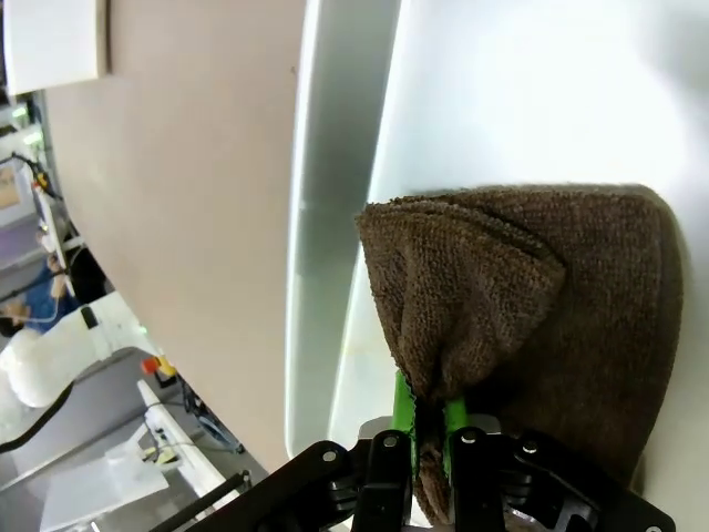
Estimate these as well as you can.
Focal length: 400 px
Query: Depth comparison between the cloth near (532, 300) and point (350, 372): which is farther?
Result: point (350, 372)
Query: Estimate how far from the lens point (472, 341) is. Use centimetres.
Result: 10.9 cm
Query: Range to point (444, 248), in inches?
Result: 4.2 in
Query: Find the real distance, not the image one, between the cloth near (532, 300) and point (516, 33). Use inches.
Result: 2.8 in
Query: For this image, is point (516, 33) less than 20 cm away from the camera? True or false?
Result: true
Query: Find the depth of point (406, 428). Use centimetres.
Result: 10.5 cm
